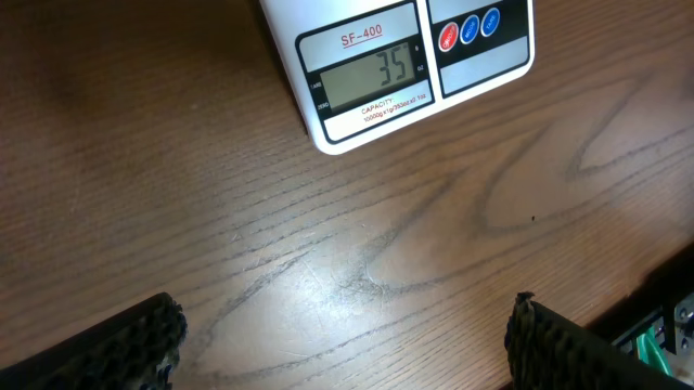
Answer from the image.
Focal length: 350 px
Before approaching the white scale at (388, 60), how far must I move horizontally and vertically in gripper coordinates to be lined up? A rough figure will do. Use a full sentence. The alignment correction needed for the white scale at (388, 60) in the gripper's frame is 0.02 meters to the right and 0.05 meters up.
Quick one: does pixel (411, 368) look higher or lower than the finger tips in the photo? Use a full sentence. In the photo, pixel (411, 368) appears lower than the finger tips.
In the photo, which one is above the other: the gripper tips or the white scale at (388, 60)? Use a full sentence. In the photo, the white scale at (388, 60) is above the gripper tips.
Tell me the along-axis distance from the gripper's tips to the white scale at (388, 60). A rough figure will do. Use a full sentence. The remaining forward travel before the fingers are even with the white scale at (388, 60) is 0.12 meters.
